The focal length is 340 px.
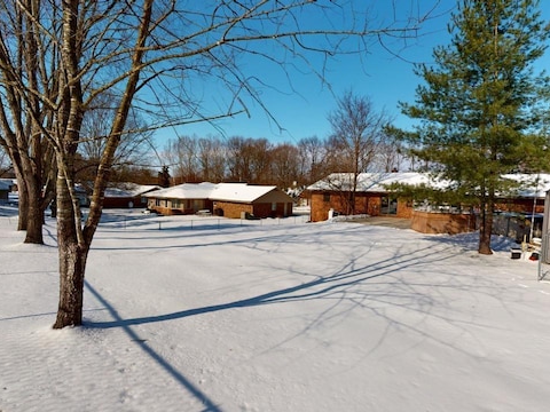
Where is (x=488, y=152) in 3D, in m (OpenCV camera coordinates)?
(7.92, -1.97, 12.37)

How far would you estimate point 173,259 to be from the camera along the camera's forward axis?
10961mm

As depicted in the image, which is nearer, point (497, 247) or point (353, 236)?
point (497, 247)

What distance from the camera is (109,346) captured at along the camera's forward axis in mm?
4331

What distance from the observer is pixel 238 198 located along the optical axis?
128 feet

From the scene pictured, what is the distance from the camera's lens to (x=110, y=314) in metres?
5.49

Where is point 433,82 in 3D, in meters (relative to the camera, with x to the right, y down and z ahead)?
(6.08, -4.71, 12.86)

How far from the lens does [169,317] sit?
555 cm

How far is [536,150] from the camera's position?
10.6 metres

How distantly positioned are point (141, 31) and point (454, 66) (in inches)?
493

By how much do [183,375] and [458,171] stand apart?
12.0 metres

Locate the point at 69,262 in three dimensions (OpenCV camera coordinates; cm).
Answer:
(-273, 75, 463)

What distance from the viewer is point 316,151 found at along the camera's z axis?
6831cm

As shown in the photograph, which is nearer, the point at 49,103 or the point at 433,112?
the point at 49,103

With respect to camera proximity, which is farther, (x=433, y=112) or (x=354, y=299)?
(x=433, y=112)

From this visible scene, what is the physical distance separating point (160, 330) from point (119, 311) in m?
1.10

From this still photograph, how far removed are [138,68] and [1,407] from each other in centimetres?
349

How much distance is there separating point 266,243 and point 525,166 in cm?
1054

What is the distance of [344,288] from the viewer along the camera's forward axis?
25.5ft

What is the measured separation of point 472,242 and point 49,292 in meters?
15.7

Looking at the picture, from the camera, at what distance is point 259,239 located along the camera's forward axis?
54.4 feet

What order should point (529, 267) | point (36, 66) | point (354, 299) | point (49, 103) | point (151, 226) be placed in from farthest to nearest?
point (151, 226) > point (529, 267) > point (36, 66) > point (354, 299) > point (49, 103)

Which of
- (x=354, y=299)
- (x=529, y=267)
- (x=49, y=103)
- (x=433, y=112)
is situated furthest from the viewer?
(x=433, y=112)
